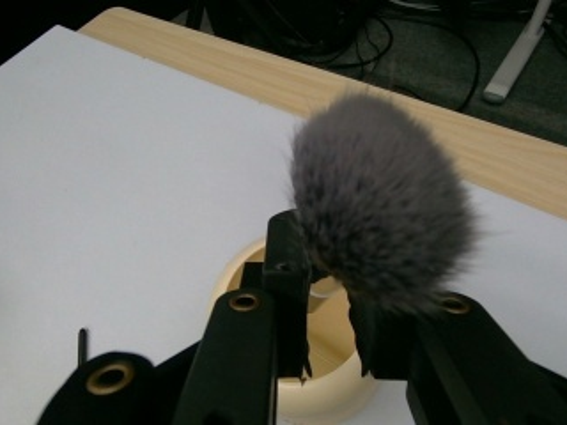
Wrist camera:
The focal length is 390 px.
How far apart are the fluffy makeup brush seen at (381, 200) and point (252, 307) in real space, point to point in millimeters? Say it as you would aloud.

thirty-one millimetres

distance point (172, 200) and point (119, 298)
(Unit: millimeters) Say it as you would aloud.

one hundred two millimetres

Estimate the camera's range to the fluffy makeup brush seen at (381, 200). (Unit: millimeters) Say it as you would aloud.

sixty-three millimetres

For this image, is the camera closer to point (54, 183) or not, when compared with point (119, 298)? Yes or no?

no

